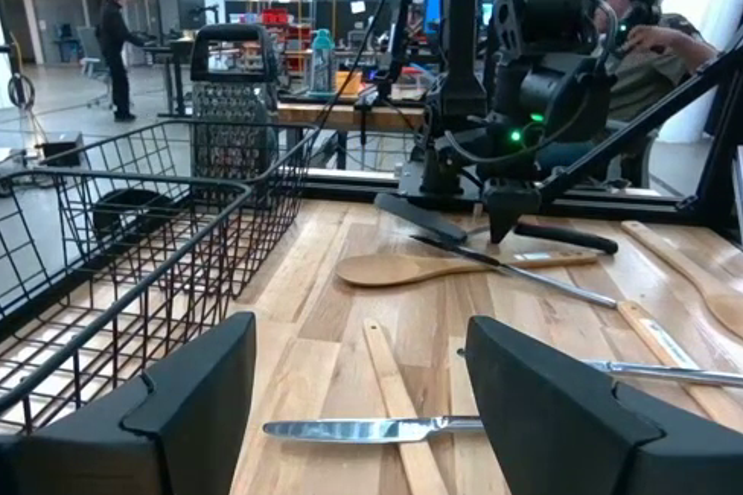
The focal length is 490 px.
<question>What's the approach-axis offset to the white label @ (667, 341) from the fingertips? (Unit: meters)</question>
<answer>Close to 0.266m.</answer>
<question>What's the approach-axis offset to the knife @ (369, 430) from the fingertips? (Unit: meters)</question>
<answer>Close to 0.161m.</answer>
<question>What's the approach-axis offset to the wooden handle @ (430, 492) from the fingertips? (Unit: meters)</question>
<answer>Close to 0.115m.</answer>
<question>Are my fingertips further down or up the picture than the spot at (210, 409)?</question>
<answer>The fingertips are further up in the picture.</answer>
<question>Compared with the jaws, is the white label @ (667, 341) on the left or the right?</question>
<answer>Right, I think.</answer>
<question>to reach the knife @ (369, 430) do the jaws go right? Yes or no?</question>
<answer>yes</answer>
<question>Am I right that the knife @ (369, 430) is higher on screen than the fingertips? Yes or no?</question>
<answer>No.</answer>
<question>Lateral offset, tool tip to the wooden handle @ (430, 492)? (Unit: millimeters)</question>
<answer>50mm right, more or less.</answer>
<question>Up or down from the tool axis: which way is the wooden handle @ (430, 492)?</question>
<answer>It's down.</answer>
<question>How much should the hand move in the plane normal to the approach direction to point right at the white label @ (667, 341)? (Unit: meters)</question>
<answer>It's 0.280m right and 0.147m down.</answer>
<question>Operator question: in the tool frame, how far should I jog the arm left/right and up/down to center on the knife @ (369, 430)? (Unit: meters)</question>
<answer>Move the gripper 0.020m right and 0.152m down.</answer>
